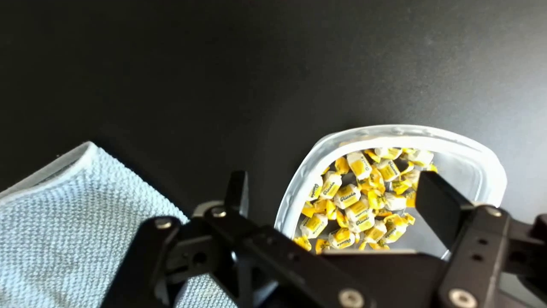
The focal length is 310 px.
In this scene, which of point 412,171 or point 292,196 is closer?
point 292,196

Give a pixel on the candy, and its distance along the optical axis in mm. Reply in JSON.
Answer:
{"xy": [346, 196], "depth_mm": 267}

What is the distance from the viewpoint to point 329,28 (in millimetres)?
215

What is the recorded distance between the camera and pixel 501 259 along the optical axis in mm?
86

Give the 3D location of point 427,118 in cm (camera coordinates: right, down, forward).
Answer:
(12.8, -3.1, 26.2)

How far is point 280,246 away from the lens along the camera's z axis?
0.296 feet

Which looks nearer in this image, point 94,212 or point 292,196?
point 292,196

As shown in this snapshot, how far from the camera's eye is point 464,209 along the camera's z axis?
0.411ft

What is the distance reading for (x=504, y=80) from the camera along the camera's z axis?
0.257 meters

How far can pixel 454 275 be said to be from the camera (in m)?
0.076

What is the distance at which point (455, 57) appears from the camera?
0.787 ft

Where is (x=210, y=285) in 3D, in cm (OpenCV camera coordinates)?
(-6.4, 12.7, 30.5)

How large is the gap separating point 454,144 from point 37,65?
0.276 metres

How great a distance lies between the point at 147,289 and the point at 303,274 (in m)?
0.040

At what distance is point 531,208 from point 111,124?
0.417 m

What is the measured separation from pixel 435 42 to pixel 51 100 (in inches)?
10.68

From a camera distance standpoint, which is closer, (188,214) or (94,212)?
(94,212)

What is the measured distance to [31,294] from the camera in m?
0.271
